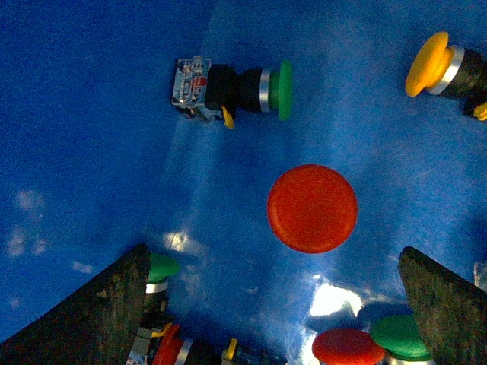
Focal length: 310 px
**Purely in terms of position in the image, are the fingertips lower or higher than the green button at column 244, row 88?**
Lower

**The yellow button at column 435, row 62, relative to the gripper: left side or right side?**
Right

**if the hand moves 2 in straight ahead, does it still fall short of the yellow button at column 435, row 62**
Yes

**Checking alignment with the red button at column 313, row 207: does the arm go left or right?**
Right

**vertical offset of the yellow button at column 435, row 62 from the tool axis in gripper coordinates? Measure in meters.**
Up 0.044 m

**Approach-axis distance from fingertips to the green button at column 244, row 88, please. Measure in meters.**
0.122 m

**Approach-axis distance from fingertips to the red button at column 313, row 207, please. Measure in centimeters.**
2.6 cm

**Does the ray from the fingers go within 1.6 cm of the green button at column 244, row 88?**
No

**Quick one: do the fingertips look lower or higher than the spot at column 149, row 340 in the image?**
Higher

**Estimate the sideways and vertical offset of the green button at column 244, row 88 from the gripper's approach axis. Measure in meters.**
Left 0.008 m, then up 0.027 m

